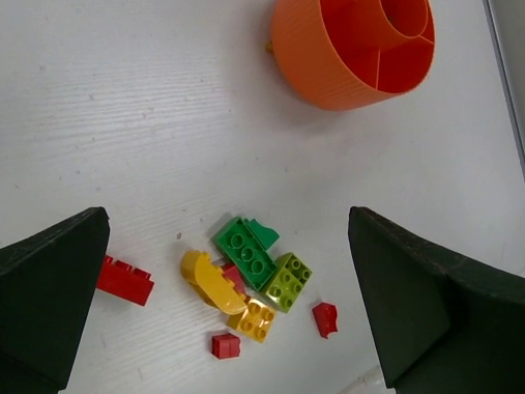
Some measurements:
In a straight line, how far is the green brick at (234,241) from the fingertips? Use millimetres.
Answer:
approx 221 millimetres
